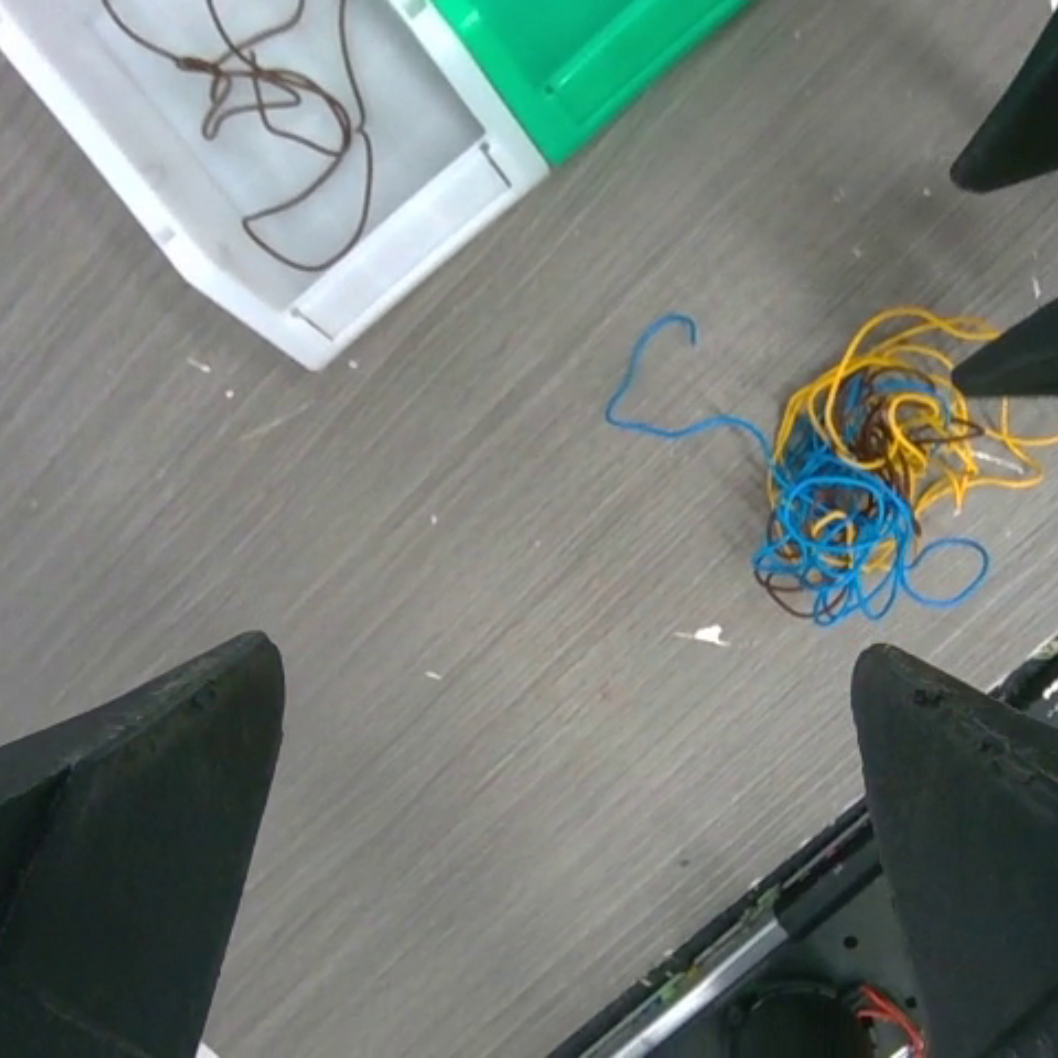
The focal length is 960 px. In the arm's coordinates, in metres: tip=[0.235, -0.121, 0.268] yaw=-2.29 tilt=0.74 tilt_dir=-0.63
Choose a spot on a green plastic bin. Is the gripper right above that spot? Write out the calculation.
Green plastic bin: at (569, 54)
Where the gripper would land: (622, 496)
Offset right in the image ≈ -0.018 m
Offset up in the image ≈ 0.163 m
Image right, in the arm's axes = (cos(yaw), sin(yaw)) = (cos(-2.29), sin(-2.29)) = (-0.659, -0.752)
Image up, in the arm's axes = (-sin(yaw), cos(yaw)) = (0.752, -0.659)
Move = offset right × image right + offset up × image up = -0.018 × (-0.659, -0.752) + 0.163 × (0.752, -0.659) = (0.134, -0.094) m
New position = tip + move = (0.235, -0.121) + (0.134, -0.094) = (0.369, -0.215) m
Distance to move = √(0.134² + (-0.094)²) = 0.164 m
Lined up (within 0.02 m)? 0.164 ≥ 0.02, so no
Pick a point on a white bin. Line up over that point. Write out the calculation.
White bin: at (272, 292)
Where the gripper would land: (622, 496)
Offset right in the image ≈ -0.129 m
Offset up in the image ≈ 0.080 m
Image right, in the arm's axes = (cos(yaw), sin(yaw)) = (cos(-2.29), sin(-2.29)) = (-0.659, -0.752)
Image up, in the arm's axes = (-sin(yaw), cos(yaw)) = (0.752, -0.659)
Move = offset right × image right + offset up × image up = -0.129 × (-0.659, -0.752) + 0.080 × (0.752, -0.659) = (0.145, 0.044) m
New position = tip + move = (0.235, -0.121) + (0.145, 0.044) = (0.380, -0.077) m
Distance to move = √(0.145² + 0.044²) = 0.152 m
Already lined up (within 0.02 m)? 0.152 ≥ 0.02, so no
